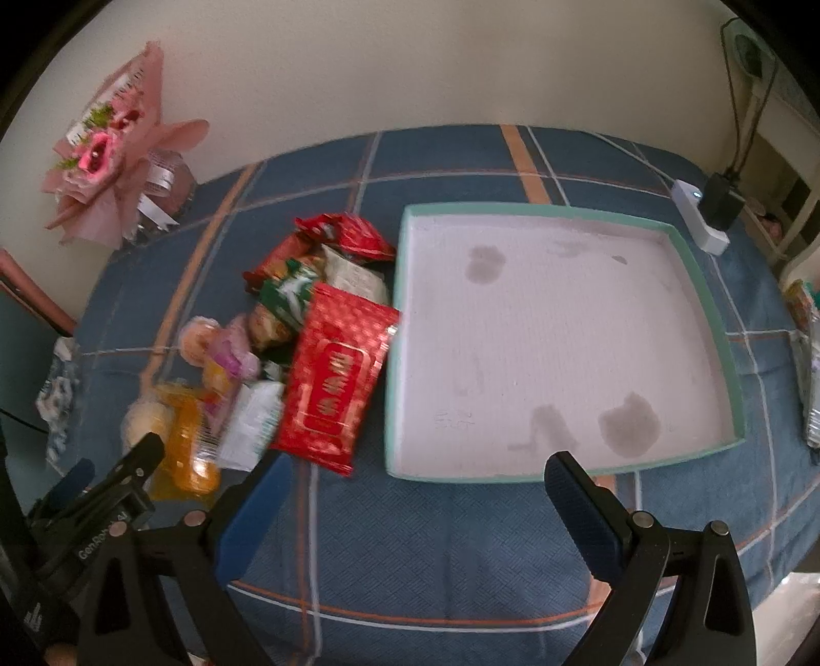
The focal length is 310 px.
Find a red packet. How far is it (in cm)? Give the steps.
Location: (333, 390)
Edges: (307, 460), (358, 296)
Apparent span = √((358 - 307)² + (460 - 296)²) = 172 px
Real span ≈ 11.4 cm
Distance from the camera = focal length · real span / apparent span = 310 · 11.4 / 172 = 20.5 cm
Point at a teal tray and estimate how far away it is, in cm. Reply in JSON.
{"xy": [397, 328], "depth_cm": 21.3}
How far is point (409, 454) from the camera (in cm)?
20.6
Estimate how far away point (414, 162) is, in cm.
34.6
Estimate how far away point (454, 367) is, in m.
0.23
